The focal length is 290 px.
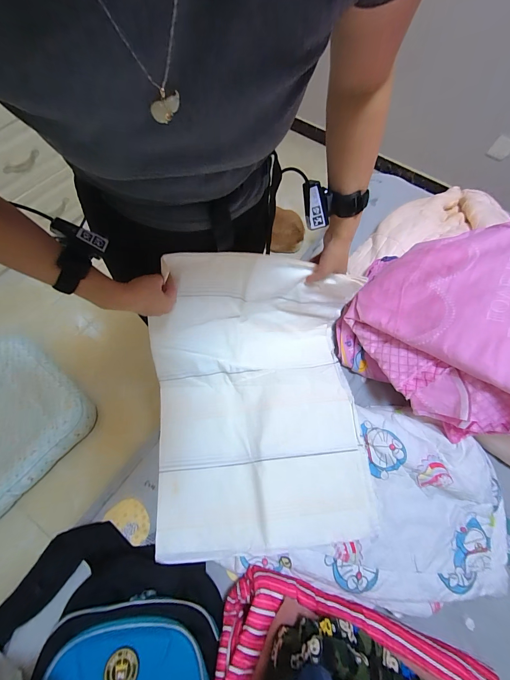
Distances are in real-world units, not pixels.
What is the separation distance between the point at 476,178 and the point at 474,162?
10.8 centimetres

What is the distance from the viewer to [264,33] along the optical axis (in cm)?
18.5

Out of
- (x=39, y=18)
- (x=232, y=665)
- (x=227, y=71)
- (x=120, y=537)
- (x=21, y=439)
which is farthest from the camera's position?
(x=21, y=439)

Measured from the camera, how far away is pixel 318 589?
0.524 meters

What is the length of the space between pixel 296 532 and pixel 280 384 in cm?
27.9

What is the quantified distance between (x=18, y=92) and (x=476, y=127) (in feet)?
8.617

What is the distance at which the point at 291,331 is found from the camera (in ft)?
2.351

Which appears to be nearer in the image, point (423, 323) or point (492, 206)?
point (423, 323)

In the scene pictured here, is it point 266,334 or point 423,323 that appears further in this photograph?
point 266,334

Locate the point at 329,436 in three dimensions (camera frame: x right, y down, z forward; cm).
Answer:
(15.1, 19.8, 59.5)

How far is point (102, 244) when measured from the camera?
1.402ft

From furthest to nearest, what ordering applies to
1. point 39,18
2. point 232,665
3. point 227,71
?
point 232,665, point 227,71, point 39,18

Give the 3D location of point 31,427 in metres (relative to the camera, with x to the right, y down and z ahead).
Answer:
(-0.811, 0.319, 1.061)

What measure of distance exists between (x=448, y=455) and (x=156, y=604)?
605 mm

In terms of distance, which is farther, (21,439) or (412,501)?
(21,439)

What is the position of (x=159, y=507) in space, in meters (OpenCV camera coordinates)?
(-0.189, 0.330, 0.576)

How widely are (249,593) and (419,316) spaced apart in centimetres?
59.9

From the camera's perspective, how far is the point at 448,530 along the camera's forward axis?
0.561m

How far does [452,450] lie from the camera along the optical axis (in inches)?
23.25

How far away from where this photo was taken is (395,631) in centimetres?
51.3

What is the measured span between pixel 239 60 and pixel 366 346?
0.589 meters

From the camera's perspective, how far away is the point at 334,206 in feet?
1.573

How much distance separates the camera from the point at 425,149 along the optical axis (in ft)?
7.034
